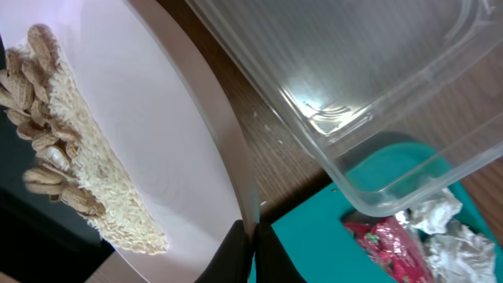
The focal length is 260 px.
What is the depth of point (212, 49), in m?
0.201
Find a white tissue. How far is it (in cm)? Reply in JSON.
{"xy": [432, 213], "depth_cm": 22.3}
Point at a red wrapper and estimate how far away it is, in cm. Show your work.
Location: (380, 234)
Endpoints: (374, 262), (408, 235)
Span in the image = sqrt((408 - 374)**2 + (262 - 235)**2) = 43 px
Physical span ~ 4.1 cm
Depth = focal length * physical span / span in the image = 260 * 4.1 / 43 = 24.8 cm
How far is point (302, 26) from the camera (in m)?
0.197
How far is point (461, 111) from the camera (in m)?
0.224
